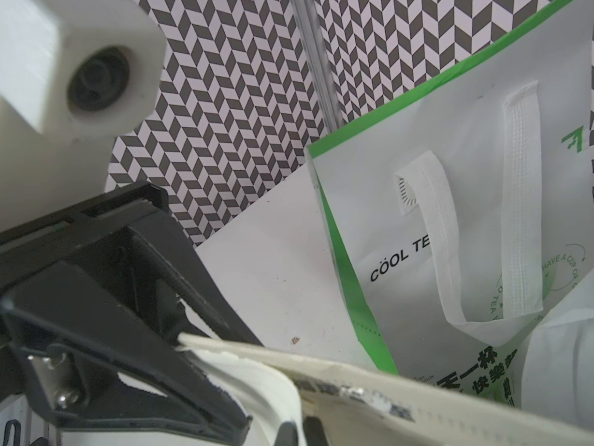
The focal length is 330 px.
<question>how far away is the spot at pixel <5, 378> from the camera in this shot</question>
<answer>Approximately 10.6 centimeters.</answer>
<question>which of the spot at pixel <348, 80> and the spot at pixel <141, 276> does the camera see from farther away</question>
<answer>The spot at pixel <348, 80>.</answer>
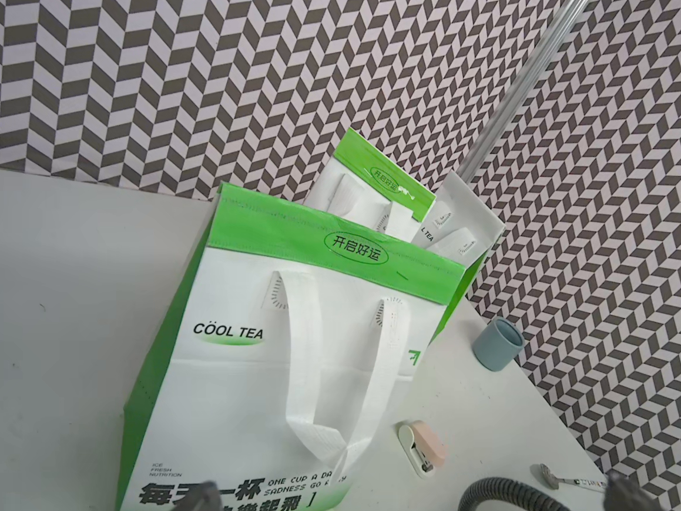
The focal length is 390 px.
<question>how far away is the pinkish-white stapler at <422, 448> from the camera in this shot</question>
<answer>Approximately 47.8 centimeters.</answer>
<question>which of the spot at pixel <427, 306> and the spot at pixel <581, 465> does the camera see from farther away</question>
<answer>The spot at pixel <581, 465>.</answer>
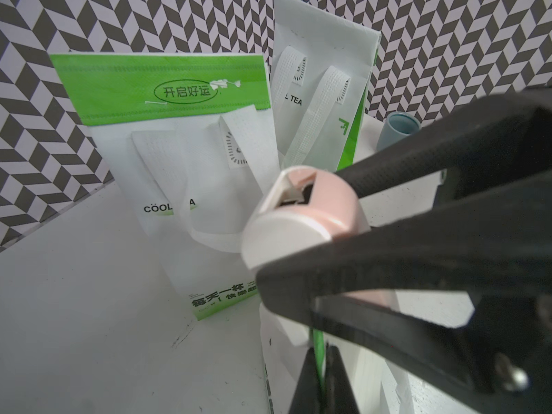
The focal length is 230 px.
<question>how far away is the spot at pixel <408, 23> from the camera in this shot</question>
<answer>Approximately 48.9 centimeters.</answer>
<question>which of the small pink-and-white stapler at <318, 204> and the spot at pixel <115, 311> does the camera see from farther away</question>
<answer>The spot at pixel <115, 311>.</answer>
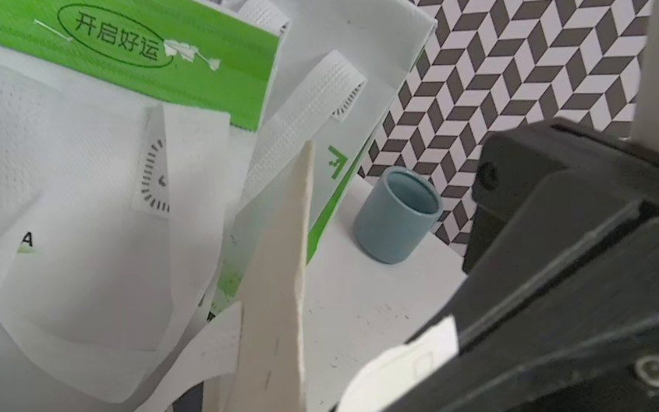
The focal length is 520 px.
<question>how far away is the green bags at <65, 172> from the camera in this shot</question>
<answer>Approximately 17.3 centimeters.</answer>
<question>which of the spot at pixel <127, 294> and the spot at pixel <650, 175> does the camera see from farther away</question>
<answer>The spot at pixel <127, 294>.</answer>
